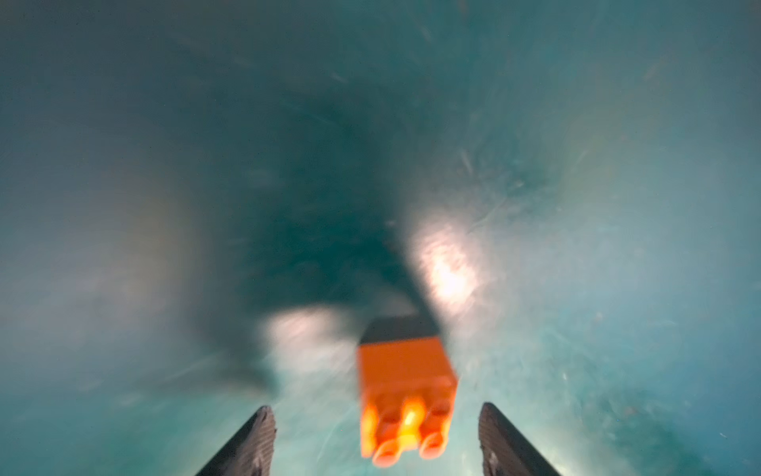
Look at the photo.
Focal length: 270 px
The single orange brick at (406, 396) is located 0.6 inches from the end effector's fingertips.
